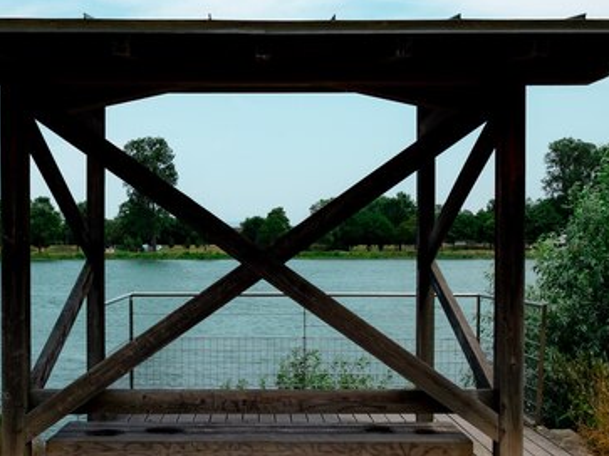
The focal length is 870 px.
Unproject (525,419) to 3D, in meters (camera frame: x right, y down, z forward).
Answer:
(2.06, 1.79, 8.18)

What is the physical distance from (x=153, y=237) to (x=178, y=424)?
32.9 metres

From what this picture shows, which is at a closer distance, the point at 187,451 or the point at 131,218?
the point at 187,451

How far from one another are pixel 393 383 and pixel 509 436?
533 cm

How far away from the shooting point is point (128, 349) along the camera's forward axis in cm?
518

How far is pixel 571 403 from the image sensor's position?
343 inches

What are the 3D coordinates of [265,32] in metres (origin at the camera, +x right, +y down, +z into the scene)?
(-0.20, -1.02, 4.60)

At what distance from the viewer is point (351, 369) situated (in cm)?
1023

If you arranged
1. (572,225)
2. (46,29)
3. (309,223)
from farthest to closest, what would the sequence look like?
(572,225) → (309,223) → (46,29)

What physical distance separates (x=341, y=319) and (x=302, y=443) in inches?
31.3

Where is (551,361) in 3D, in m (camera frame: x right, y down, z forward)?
(2.49, 1.35, 8.93)

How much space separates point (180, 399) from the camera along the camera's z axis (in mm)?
5534

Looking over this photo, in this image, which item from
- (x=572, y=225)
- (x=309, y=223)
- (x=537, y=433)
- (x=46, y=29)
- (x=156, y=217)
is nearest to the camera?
(x=46, y=29)

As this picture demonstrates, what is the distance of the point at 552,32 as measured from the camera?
471cm

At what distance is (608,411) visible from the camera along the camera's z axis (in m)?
7.07

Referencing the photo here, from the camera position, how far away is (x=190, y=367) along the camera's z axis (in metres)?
10.6

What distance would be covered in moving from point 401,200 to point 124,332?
867 inches

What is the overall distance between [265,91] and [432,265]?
76.7 inches

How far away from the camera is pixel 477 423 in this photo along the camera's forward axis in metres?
5.36

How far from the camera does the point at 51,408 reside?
17.0ft

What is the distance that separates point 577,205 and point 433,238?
161 inches

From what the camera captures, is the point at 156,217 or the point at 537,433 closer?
the point at 537,433

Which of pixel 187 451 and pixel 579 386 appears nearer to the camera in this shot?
pixel 187 451
